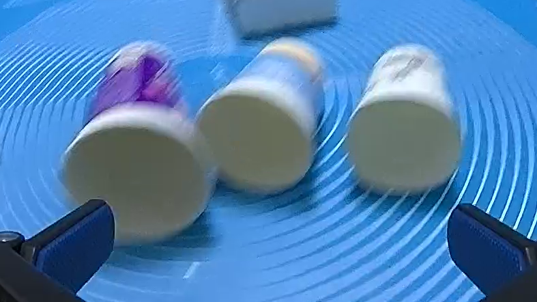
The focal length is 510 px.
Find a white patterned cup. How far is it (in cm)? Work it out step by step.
Location: (406, 127)
Edge pixels: (349, 119), (459, 119)
Size in pixels = 459 - 349 = 110 px
Real size ≈ 5.9 cm
Distance = focal length · real size / size in pixels = 510 · 5.9 / 110 = 27.4 cm
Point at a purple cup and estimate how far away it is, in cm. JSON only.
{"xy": [136, 158], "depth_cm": 24.5}
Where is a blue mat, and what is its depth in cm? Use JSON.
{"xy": [522, 130], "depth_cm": 32.4}
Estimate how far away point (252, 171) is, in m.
0.293
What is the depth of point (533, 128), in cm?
32.5
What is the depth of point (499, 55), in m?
0.400
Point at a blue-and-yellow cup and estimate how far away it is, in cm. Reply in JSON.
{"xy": [263, 134], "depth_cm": 28.1}
